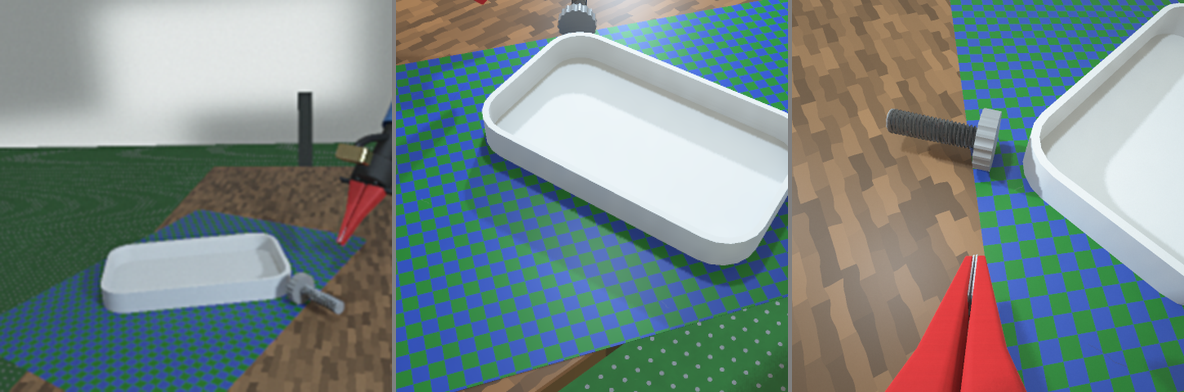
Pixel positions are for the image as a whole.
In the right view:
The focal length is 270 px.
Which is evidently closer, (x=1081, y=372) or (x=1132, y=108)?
(x=1081, y=372)

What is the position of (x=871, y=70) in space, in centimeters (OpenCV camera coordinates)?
(-11.8, -12.9, 27.8)

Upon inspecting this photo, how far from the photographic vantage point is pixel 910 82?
27.4cm

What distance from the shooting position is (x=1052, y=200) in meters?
0.213

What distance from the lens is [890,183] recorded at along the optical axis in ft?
0.725

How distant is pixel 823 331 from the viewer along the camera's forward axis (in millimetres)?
171

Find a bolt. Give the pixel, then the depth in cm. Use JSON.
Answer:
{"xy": [951, 133], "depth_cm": 21.0}

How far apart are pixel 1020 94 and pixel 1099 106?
8.0 cm

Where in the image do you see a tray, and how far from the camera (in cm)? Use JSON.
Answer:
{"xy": [1162, 156], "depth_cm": 24.6}

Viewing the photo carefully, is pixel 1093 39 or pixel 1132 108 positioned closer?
pixel 1132 108

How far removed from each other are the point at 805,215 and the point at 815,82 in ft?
0.463

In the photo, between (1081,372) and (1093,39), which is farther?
(1093,39)

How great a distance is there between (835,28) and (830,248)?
256mm

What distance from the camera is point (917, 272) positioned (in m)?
0.190

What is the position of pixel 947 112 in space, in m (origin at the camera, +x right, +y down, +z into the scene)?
(-0.038, -0.079, 0.259)

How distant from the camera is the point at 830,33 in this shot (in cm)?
30.0

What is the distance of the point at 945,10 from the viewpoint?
33.4 centimetres

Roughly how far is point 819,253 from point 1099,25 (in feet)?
1.294

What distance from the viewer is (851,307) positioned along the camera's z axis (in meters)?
0.178
